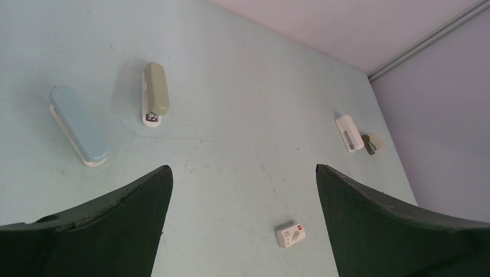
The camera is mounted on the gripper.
| left or right the small white box near (291, 235) | Right |
